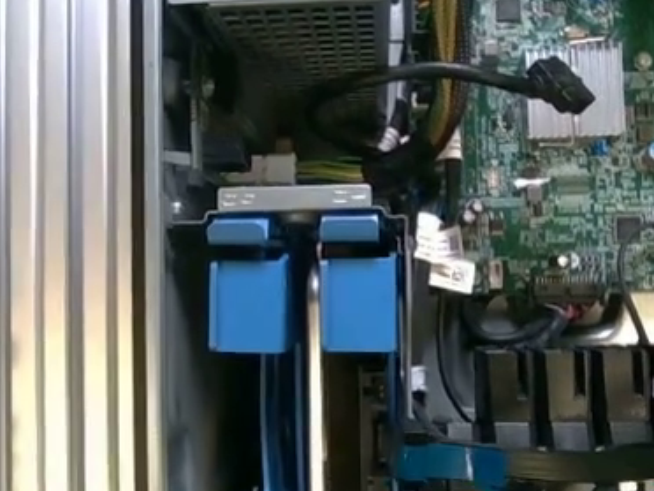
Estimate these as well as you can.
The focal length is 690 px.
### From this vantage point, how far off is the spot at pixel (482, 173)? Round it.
around 33 centimeters

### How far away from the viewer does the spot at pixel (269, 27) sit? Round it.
around 21 centimeters

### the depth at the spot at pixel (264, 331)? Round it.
around 20 centimeters

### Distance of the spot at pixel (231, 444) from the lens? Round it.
around 25 centimeters

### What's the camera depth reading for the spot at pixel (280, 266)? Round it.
around 20 centimeters

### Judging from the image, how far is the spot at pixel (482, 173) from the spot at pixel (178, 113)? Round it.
around 17 centimeters

